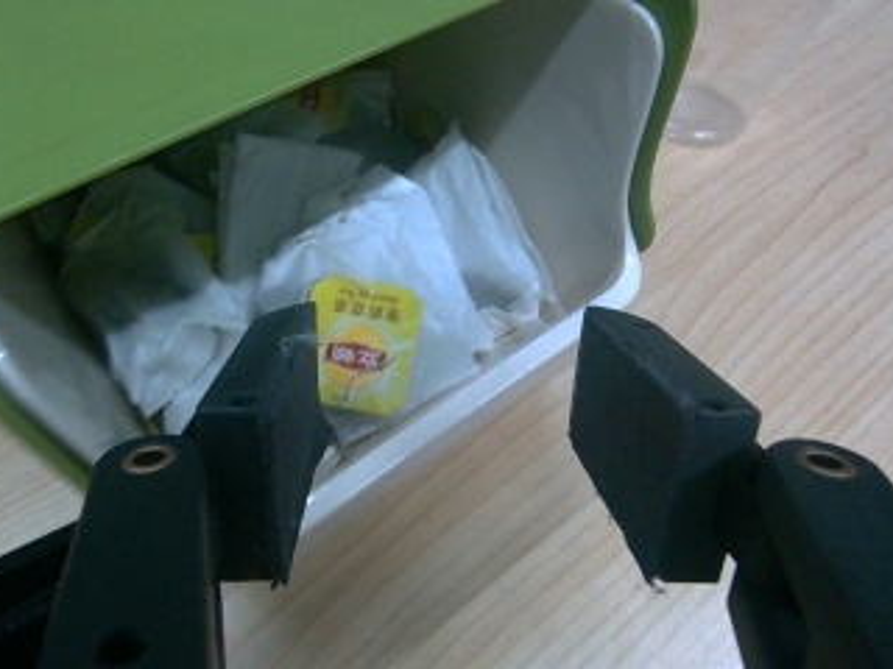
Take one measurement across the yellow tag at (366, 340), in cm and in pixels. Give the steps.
Actual size ≈ 3.1 cm
Opposite edges: (366, 285), (366, 411)
Apparent size = 411 - 285 = 126 px
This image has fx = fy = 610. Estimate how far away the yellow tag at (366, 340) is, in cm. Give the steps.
Distance from the camera = focal length · actual size / apparent size = 610 · 3.1 / 126 = 15.0 cm
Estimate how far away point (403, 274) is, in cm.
15.4
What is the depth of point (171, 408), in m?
0.14
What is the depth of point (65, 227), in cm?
16.7
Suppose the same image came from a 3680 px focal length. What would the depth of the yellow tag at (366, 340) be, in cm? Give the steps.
Distance from the camera = focal length · actual size / apparent size = 3680 · 3.1 / 126 = 90.5 cm
